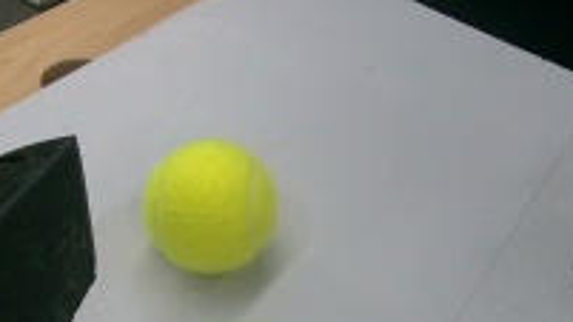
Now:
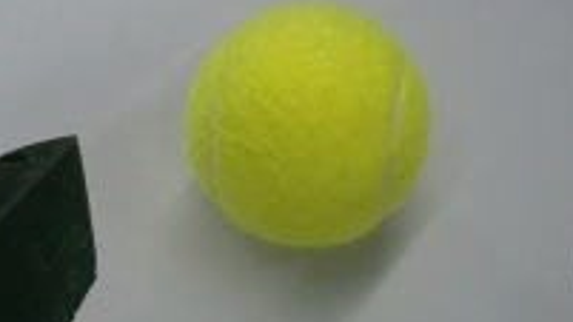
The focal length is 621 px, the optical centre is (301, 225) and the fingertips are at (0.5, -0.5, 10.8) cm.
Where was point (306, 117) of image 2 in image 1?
[203, 193]
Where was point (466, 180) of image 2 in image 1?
[314, 238]
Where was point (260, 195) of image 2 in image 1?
[183, 238]
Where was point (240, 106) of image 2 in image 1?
[169, 191]
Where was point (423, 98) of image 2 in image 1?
[270, 185]
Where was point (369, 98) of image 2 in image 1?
[235, 182]
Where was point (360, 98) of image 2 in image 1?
[231, 182]
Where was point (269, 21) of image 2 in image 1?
[184, 149]
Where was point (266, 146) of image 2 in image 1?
[184, 210]
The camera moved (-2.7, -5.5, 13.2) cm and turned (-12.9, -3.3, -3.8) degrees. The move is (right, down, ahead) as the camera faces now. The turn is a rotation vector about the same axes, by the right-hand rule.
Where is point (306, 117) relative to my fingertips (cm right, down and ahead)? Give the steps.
In image 1: (203, 193)
Lens distortion: small
Corrected for the turn = (203, 193) rotated by (12.9, 3.3, 3.8) degrees = (244, 44)
Disparity in y = 44 - 117 = -73 px
Pixels from centre = 44 - 225 = -181 px
Depth = (focal length * move down - pixels from centre * move ahead) / disparity = (621 * (-5.5) - (-181) * 13.2) / (-73) = (-3415.5 - (-2389.2)) / (-73) = -1026.3 / (-73) = 14.1 cm
Right of the camera = (x - centre x) * depth / focal length = (306 - 301) * 14.1 / 621 = 0.1 cm
Down from the camera = (y - centre y) * depth / focal length = (117 - 225) * 14.1 / 621 = -2.5 cm
From the fingertips = (right, down, depth) - fingertips = (0.1, -2.5, 14.1) - (0.5, -0.5, 10.8) = (-0.4, -2.0, 3.3) cm
Is that point where the fingertips would close? no
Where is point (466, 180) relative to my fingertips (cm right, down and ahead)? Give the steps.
In image 1: (314, 238)
Lens distortion: small
Corrected for the turn = (314, 238) rotated by (12.9, 3.3, 3.8) degrees = (354, 98)
Disparity in x = 354 - 466 = -112 px
Pixels from centre = 354 - 301 = 53 px
Depth = (focal length * move right - pixels from centre * move ahead) / disparity = (621 * (-2.7) - 53 * 13.2) / (-112) = (-1676.7 - 699.6) / (-112) = -2376.3 / (-112) = 21.2 cm
Right of the camera = (x - centre x) * depth / focal length = (466 - 301) * 21.2 / 621 = 5.6 cm
Down from the camera = (y - centre y) * depth / focal length = (180 - 225) * 21.2 / 621 = -1.5 cm
From the fingertips = (right, down, depth) - fingertips = (5.6, -1.5, 21.2) - (0.5, -0.5, 10.8) = (5.1, -1.0, 10.4) cm
Is that point where the fingertips would close? no
